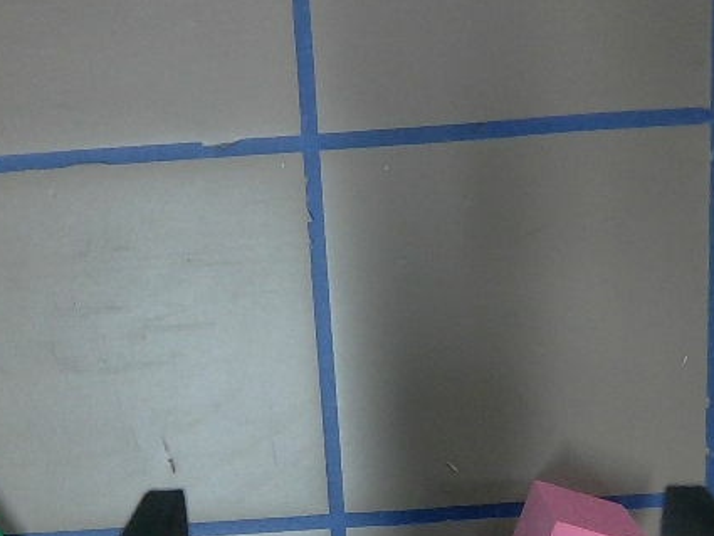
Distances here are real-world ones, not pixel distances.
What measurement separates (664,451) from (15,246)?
0.417m

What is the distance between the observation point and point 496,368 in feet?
1.573

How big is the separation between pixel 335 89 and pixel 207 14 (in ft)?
0.274

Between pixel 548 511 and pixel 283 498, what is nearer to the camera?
pixel 548 511

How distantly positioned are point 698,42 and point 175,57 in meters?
0.300

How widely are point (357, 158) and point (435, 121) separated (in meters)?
0.051

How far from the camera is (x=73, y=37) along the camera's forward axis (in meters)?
0.460

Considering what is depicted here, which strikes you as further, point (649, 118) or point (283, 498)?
point (283, 498)

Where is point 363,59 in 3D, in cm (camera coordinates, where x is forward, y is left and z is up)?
(45.9, -0.4, 11.9)

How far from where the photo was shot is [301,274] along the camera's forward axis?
0.474 m

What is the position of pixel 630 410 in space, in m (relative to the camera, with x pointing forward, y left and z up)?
(0.481, -0.170, -0.089)

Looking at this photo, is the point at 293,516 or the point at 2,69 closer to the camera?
the point at 2,69

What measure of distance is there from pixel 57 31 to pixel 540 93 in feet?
0.915

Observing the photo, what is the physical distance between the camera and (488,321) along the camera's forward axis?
0.476 m

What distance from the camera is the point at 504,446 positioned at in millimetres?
485

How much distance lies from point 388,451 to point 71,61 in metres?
0.298

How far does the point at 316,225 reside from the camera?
0.471 metres

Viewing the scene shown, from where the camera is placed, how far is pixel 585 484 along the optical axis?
0.487 m

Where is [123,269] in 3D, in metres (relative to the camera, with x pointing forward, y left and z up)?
(0.476, 0.141, -0.001)

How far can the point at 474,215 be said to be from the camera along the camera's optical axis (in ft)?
1.537

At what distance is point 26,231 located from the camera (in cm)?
47.4
